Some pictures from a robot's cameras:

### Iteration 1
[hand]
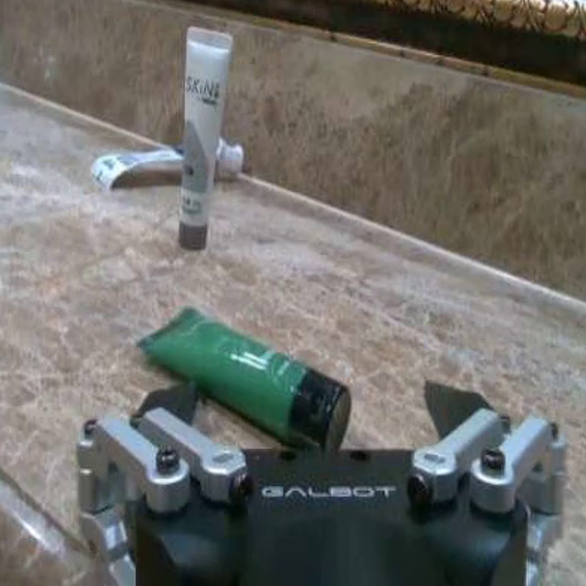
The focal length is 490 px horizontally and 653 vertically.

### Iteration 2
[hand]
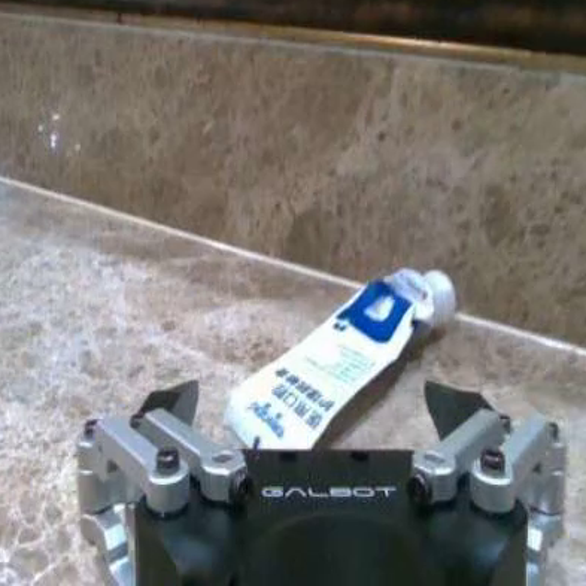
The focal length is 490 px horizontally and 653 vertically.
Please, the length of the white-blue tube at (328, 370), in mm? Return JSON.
{"value_mm": 150}
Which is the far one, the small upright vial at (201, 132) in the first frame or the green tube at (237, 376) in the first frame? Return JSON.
{"value": "small upright vial"}
